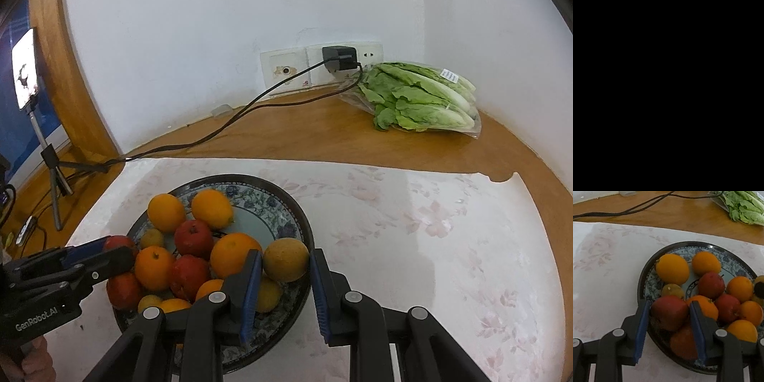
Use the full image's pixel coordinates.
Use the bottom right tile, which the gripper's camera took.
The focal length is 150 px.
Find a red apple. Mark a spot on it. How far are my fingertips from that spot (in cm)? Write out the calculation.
Where the fingertips would meet: pixel (668, 304), depth ≈ 13.1 cm
Red apple: pixel (668, 316), depth ≈ 10.8 cm
Forward = object depth - fingertip depth = 10.8 - 13.1 = -2.3 cm
Right of the fingertips ≈ 0.0 cm
Down from the fingertips ≈ 0.3 cm
Straight-line distance = √(forward² + right² + down²) = √((-2.3)² + 0.0² + 0.3²) = 2.3 cm
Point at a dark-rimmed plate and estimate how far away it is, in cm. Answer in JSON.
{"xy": [698, 244], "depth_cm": 21.6}
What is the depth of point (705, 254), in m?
0.179
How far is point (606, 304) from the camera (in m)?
0.144
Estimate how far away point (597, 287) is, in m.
0.154
